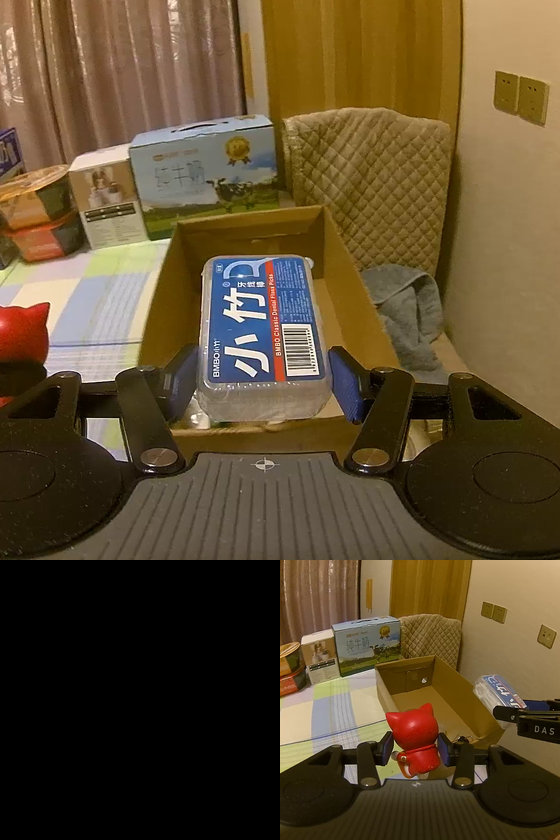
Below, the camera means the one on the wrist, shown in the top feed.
how wide the blue-labelled dental floss pick box near (262,333) is? Give it in cm.
Answer:
4.6 centimeters
